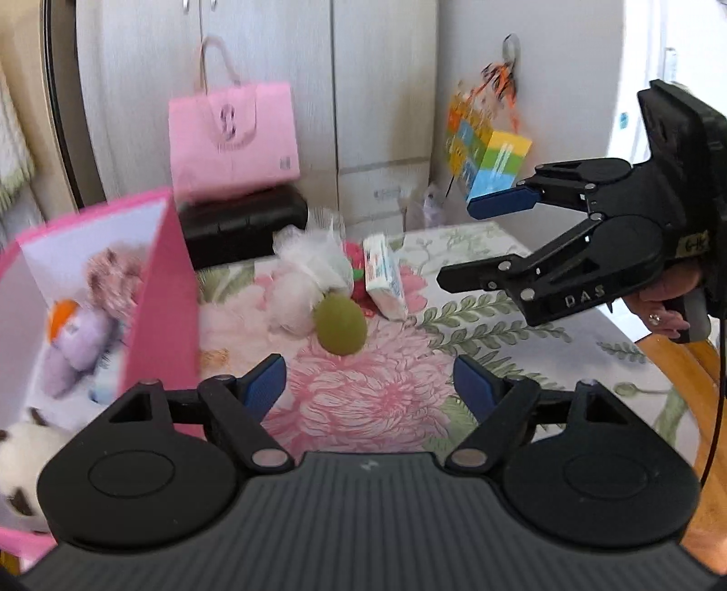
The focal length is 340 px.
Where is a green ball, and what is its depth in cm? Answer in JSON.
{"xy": [339, 318], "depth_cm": 25.1}
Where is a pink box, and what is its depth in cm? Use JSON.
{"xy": [147, 214], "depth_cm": 26.3}
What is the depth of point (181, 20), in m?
0.56
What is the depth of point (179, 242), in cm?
27.3
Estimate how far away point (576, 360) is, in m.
0.25
